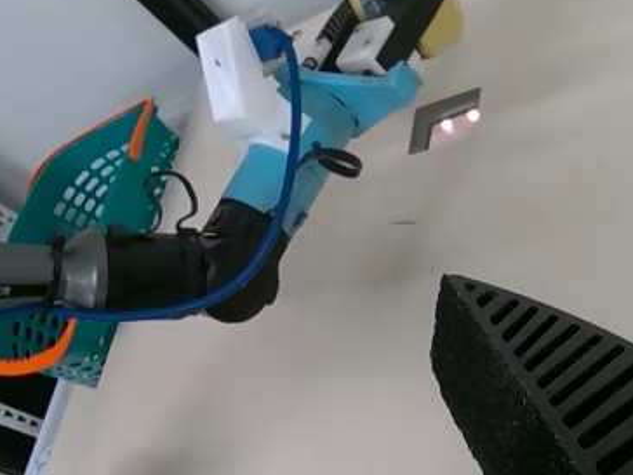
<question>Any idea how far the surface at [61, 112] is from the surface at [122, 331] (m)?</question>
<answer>Approximately 0.583 metres.</answer>
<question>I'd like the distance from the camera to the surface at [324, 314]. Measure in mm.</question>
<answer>It's roughly 579 millimetres from the lens.</answer>
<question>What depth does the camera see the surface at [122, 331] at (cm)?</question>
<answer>About 76.8 centimetres from the camera.</answer>
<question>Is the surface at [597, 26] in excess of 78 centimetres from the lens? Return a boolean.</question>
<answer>False</answer>
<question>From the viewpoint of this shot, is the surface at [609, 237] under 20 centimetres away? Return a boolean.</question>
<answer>False</answer>
